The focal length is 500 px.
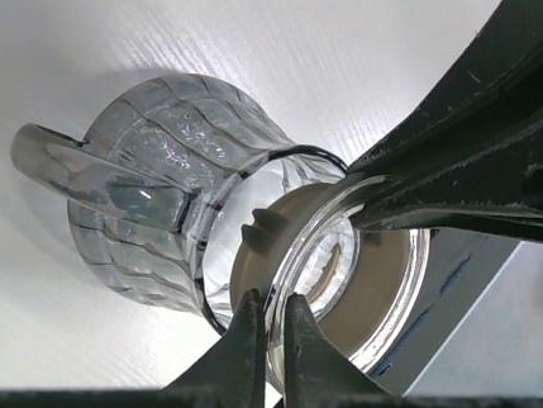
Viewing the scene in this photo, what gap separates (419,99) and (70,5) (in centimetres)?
23.0

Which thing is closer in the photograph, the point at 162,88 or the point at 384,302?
the point at 384,302

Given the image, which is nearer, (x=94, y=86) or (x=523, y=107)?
(x=523, y=107)

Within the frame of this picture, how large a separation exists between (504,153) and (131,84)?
0.554 ft

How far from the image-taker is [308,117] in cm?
28.7

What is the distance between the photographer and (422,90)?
34.2cm

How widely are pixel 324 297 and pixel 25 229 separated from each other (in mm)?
129

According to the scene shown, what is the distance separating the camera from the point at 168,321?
26.6cm

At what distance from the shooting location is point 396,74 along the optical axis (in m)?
0.322

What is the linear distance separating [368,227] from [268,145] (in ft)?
0.182

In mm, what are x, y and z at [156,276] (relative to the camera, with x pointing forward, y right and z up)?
(187, -44, -28)

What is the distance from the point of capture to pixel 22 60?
0.194 metres

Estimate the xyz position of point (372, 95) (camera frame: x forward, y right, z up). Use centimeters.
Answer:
(31.4, 6.3, 6.7)

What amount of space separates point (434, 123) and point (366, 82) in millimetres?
197

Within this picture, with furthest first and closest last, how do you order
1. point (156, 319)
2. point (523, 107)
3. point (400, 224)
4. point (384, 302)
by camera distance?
point (156, 319)
point (384, 302)
point (400, 224)
point (523, 107)

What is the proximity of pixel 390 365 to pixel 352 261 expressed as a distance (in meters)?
0.274

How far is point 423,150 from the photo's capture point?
125 mm

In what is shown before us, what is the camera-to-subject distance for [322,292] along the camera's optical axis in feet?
0.577

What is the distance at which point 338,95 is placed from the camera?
0.972 ft

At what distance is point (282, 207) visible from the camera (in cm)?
15.4

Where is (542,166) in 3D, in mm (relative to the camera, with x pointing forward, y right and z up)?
(88, 48, 7)

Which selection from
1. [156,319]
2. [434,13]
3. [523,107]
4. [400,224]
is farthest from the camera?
[434,13]

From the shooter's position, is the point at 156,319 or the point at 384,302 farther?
the point at 156,319
